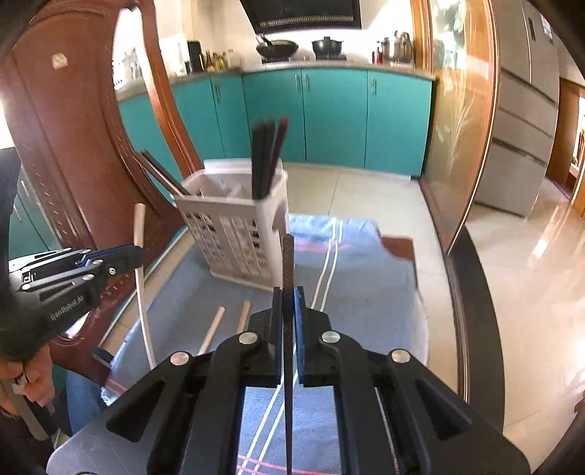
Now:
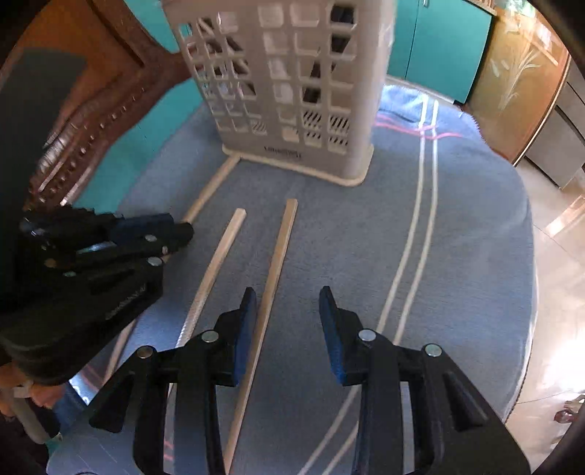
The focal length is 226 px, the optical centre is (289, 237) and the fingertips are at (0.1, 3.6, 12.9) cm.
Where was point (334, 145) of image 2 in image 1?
[264, 273]
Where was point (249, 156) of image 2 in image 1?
[225, 279]
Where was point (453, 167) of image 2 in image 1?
[344, 268]
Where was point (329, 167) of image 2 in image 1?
[265, 283]
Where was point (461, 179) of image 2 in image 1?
[346, 276]
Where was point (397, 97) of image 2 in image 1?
[317, 223]
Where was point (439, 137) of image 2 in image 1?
[338, 250]
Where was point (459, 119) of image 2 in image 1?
[359, 230]
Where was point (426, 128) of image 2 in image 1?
[333, 243]
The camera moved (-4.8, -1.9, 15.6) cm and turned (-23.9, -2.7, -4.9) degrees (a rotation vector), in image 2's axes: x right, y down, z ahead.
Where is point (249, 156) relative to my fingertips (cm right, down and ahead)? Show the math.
In image 1: (225, 279)
Lens distortion: too large to triangulate
Estimated depth: about 18.1 cm
Right of the camera: about -3.4 cm
Down from the camera: about -6.9 cm
Offset = (right, down, depth) - fingertips = (-3.4, -6.9, 18.1) - (0.1, 3.6, 12.9) = (-3.5, -10.5, 5.2) cm
Between the fingers? no
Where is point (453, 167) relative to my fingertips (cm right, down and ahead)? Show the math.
In image 1: (344, 268)
Lens distortion: too large to triangulate
Estimated depth: about 15.8 cm
Right of the camera: about 15.0 cm
Down from the camera: about -6.4 cm
Offset = (right, down, depth) - fingertips = (15.0, -6.4, 15.8) - (0.1, 3.6, 12.9) = (14.9, -10.0, 2.9) cm
Between the fingers? no
